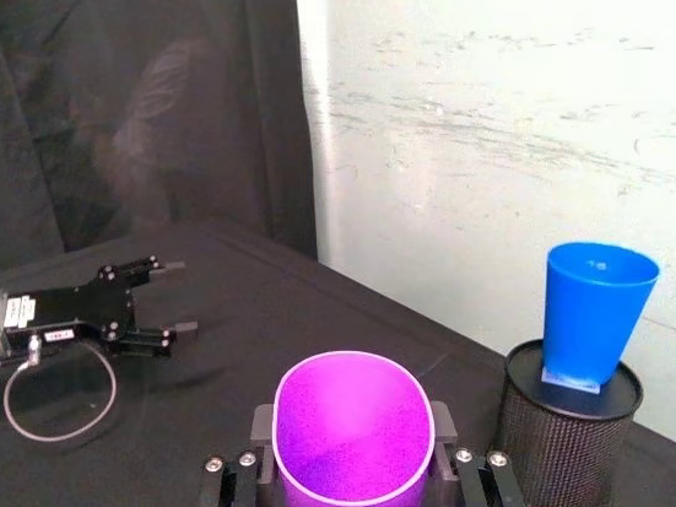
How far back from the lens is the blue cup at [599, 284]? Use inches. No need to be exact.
11
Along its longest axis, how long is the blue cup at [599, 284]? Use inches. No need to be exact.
4
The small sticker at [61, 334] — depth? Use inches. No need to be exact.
16
